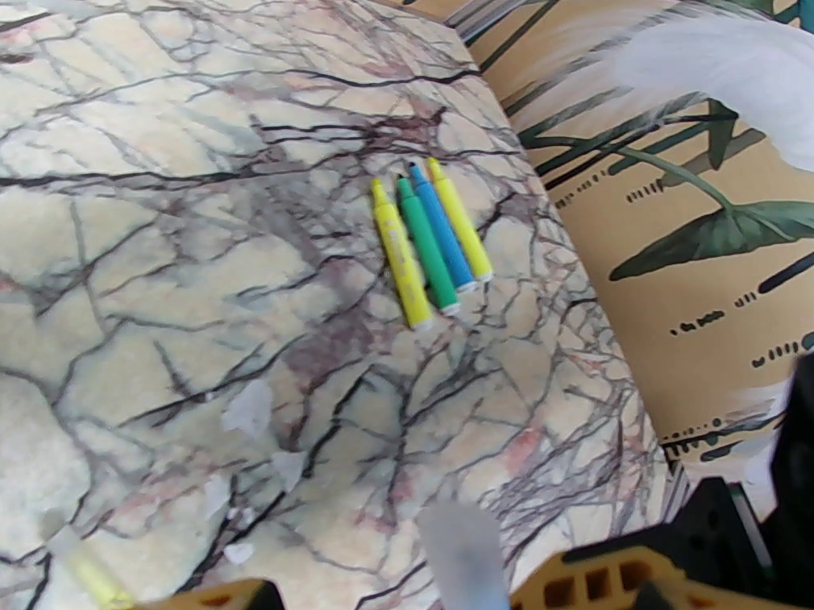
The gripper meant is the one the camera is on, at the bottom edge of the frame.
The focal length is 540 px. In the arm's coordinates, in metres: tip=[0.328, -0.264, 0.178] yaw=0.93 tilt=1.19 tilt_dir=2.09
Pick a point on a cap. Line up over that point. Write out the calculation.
Cap: pixel (465, 561)
Going straight down, the gripper lands at: (164, 590)
Error right in the image ≈ 0.007 m
Error up in the image ≈ 0.007 m
Image right, in the arm's axes = (cos(yaw), sin(yaw)) = (cos(0.93), sin(0.93)) = (0.598, 0.802)
Image up, in the arm's axes = (-sin(yaw), cos(yaw)) = (-0.802, 0.598)
Move = error right * image right + error up * image up = 0.007 * (0.598, 0.802) + 0.007 * (-0.802, 0.598) = (-0.001, 0.010) m
Goal = tip + move = (0.328, -0.264) + (-0.001, 0.010) = (0.327, -0.254) m
Distance to move = sqrt((-0.001)^2 + 0.010^2) = 0.010 m
Lined up before moving (within 0.02 m)? 0.010 < 0.02, so yes
